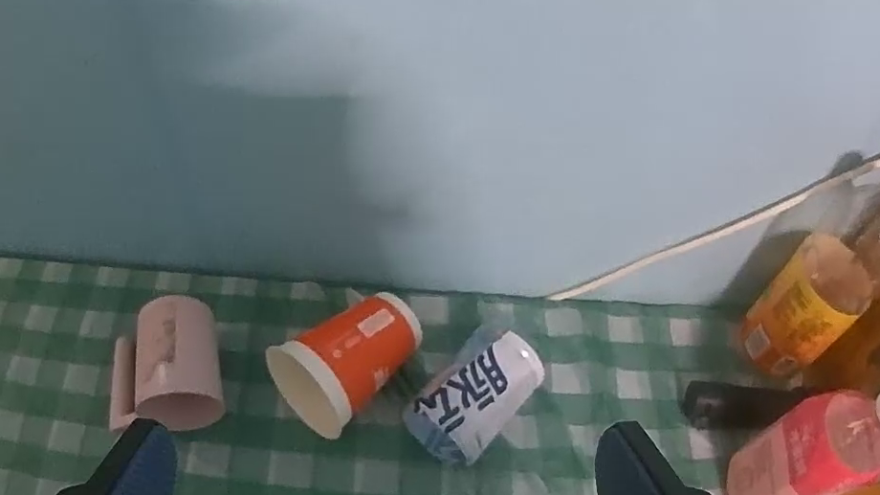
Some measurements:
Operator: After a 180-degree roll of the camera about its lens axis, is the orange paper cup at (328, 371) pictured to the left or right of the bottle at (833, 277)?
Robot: right
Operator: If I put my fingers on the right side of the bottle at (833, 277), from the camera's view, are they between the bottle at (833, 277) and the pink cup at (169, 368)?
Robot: no
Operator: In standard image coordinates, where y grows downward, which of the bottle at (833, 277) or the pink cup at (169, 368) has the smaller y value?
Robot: the bottle
